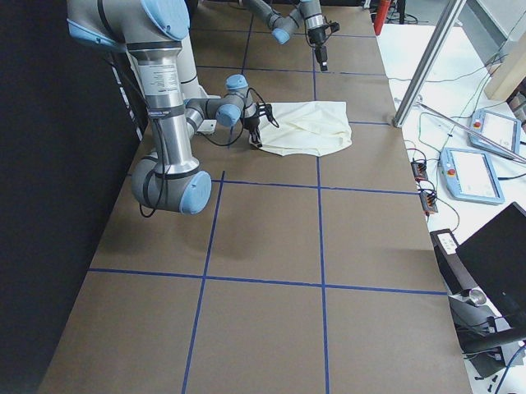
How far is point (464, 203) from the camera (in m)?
1.314
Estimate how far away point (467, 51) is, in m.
2.021
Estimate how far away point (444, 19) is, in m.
1.051
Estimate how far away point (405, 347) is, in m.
0.901
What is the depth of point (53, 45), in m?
0.838
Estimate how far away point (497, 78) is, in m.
1.671
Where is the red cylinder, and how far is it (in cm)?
(381, 13), 201.0 cm
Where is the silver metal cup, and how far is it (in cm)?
(477, 297), 106.2 cm
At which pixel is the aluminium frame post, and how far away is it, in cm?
(451, 14), 101.4 cm
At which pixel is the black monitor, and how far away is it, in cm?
(496, 253), 86.4 cm
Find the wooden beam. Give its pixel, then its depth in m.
(505, 77), 1.613 m
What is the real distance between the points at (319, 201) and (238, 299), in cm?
48.3
